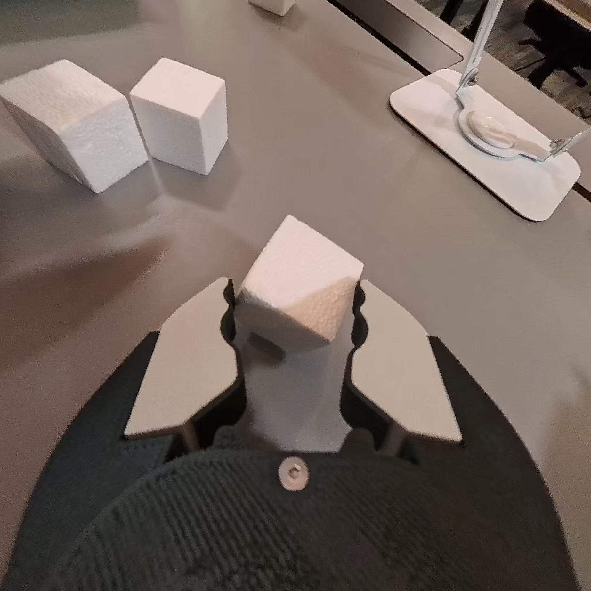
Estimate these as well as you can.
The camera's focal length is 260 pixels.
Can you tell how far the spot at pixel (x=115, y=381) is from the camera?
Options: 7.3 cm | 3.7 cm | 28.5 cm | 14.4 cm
7.3 cm
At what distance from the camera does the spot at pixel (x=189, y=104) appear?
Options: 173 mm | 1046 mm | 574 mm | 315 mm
173 mm
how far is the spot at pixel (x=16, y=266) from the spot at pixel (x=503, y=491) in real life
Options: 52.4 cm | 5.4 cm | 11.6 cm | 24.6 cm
24.6 cm
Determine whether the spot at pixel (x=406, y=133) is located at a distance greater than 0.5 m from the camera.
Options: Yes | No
No
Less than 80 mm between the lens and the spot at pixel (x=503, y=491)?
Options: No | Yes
Yes
